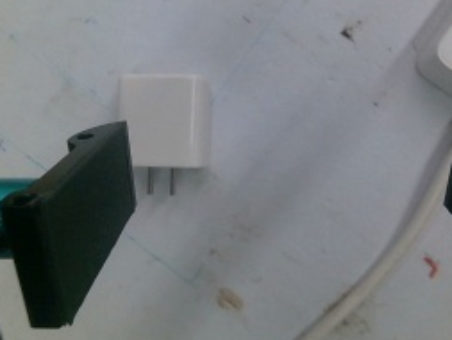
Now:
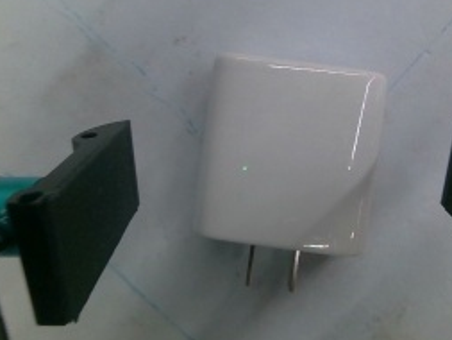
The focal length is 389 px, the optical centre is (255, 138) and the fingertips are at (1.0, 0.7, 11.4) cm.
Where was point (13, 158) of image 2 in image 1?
[30, 147]
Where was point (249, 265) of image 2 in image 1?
[148, 180]
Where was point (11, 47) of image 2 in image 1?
[24, 87]
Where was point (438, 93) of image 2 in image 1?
[252, 83]
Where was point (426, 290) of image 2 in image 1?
[260, 196]
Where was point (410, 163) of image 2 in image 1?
[240, 123]
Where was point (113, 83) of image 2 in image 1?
[78, 100]
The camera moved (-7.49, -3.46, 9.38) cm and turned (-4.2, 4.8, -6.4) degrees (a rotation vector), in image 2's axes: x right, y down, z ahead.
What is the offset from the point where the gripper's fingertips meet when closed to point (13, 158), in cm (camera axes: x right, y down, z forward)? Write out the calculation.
In image 1: (30, 147)
Lens distortion: small
Without the rotation = (30, 147) rotated by (4.2, -4.8, 6.4) degrees = (-15, 90)
Disparity in y = 90 - 158 = -68 px
Pixels from centre = 90 - 138 = -48 px
Depth = (focal length × move down - pixels from centre × move ahead) / disparity = (389 × (-3.46) - (-48) × 9.38) / (-68) = (-1345.94 - (-450.24)) / (-68) = -895.7 / (-68) = 13.2 cm
Right of the camera = (x - centre x) × depth / focal length = (13 - 255) × 13.2 / 389 = -8.2 cm
Down from the camera = (y - centre y) × depth / focal length = (158 - 138) × 13.2 / 389 = 0.7 cm
Offset = (right, down, depth) - fingertips = (-8.2, 0.7, 13.2) - (1.0, 0.7, 11.4) = (-9.2, 0.0, 1.8) cm
Would the fingertips close on that exact spot? no
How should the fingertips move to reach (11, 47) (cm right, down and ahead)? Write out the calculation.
In image 1: (24, 87)
Lens distortion: small
Without the rotation = (24, 87) rotated by (4.2, -4.8, 6.4) degrees = (-17, 25)
Disparity in x = -17 - 11 = -28 px
Pixels from centre = -17 - 255 = -272 px
Depth = (focal length × move right - pixels from centre × move ahead) / disparity = (389 × (-7.49) - (-272) × 9.38) / (-28) = (-2913.61 - (-2551.36)) / (-28) = -362.25 / (-28) = 12.9 cm
Right of the camera = (x - centre x) × depth / focal length = (11 - 255) × 12.9 / 389 = -8.1 cm
Down from the camera = (y - centre y) × depth / focal length = (47 - 138) × 12.9 / 389 = -3.0 cm
Offset = (right, down, depth) - fingertips = (-8.1, -3.0, 12.9) - (1.0, 0.7, 11.4) = (-9.1, -3.7, 1.5) cm
Would the fingertips close on that exact spot? no
